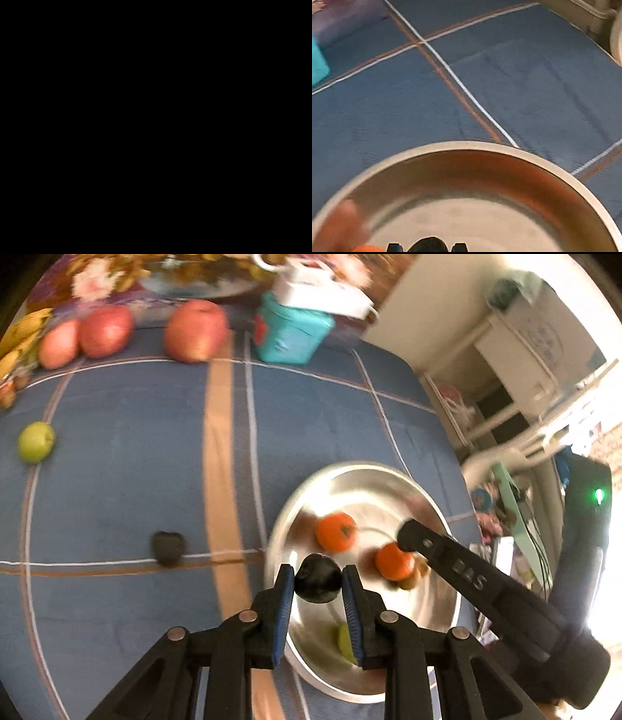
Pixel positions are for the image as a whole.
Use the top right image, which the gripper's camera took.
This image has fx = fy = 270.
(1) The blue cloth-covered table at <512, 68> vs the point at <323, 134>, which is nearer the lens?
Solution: The point at <323, 134>
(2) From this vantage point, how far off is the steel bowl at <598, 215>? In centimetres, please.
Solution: 14.8 centimetres
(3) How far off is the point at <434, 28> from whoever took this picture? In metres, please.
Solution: 0.317 metres
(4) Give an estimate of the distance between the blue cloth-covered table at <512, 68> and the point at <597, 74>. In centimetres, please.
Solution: 9.7 centimetres
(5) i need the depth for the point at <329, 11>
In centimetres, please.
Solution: 29.5 centimetres
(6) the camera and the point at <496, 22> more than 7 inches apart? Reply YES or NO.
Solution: YES
